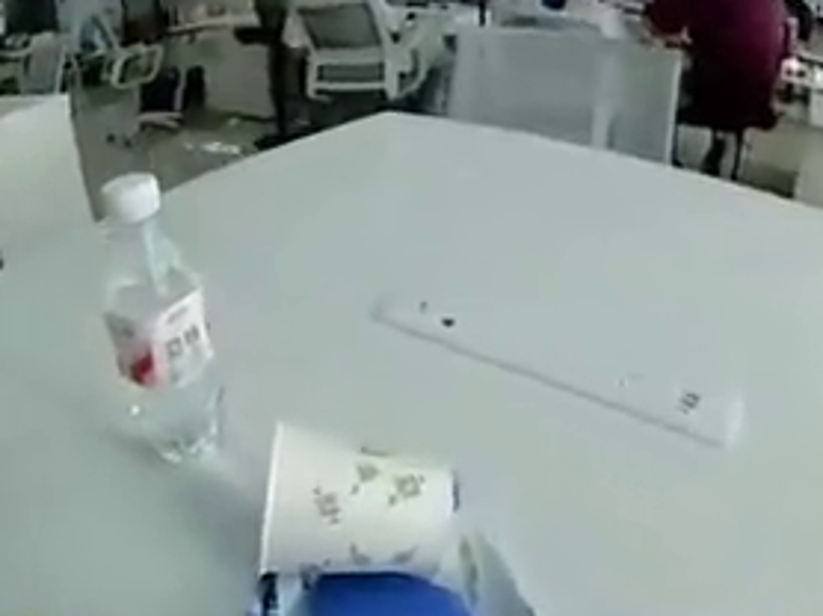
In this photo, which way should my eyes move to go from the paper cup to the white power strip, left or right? right
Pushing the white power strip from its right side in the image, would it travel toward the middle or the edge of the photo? the middle
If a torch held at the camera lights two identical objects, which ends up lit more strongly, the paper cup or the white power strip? the paper cup
